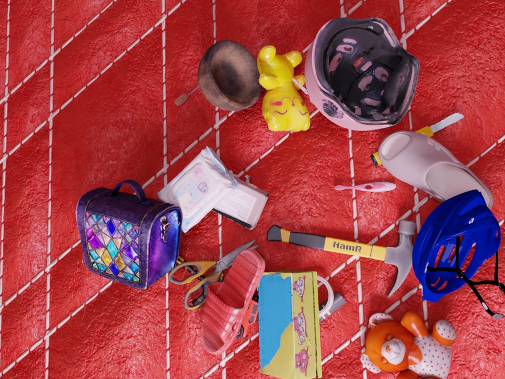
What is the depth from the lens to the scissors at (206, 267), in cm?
111.0
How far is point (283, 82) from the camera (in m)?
1.057
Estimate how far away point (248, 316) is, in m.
1.060
